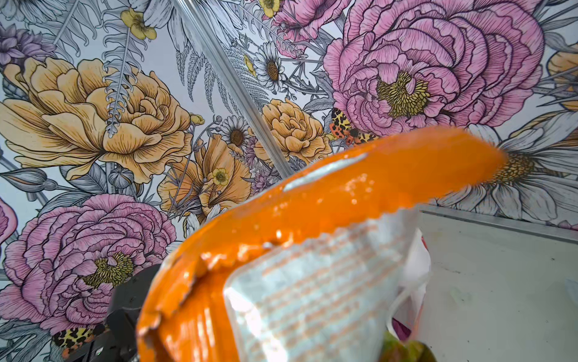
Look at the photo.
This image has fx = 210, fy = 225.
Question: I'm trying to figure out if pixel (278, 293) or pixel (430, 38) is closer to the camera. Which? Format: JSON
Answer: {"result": "pixel (278, 293)"}

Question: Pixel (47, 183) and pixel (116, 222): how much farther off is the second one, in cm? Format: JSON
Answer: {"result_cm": 8.8}

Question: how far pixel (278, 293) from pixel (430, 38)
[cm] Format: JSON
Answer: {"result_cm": 44.0}

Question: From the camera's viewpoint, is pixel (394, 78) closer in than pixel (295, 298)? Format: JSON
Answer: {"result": false}

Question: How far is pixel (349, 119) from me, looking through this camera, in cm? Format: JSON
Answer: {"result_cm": 54.5}

